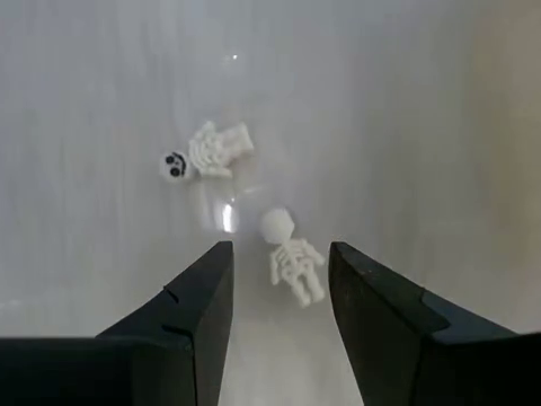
- Need depth of the point at (x=363, y=148) from the camera.
- About 0.136 meters.
- Determine whether the point at (x=277, y=184) is positioned at a distance of less than 0.1 meters from the camera.
- No.
- What depth does the camera see the point at (x=307, y=105) at?
- About 0.138 meters.
- what is distance of the point at (x=358, y=99) to the camera
- About 0.136 meters.
- Depth of the point at (x=302, y=285) from the viewer?
- About 0.136 meters.
- Taking depth into account, what's the distance between the point at (x=338, y=52) and the point at (x=358, y=99)?
- About 0.019 meters.
